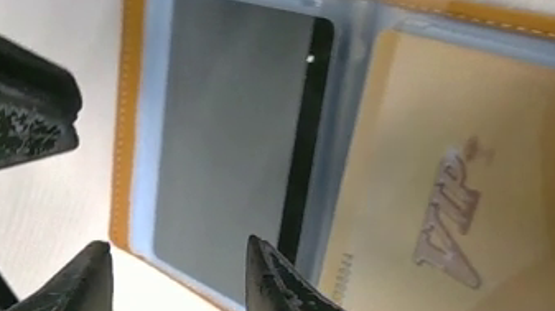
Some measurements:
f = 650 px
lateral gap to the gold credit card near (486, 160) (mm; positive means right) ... 65
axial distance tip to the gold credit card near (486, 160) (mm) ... 8
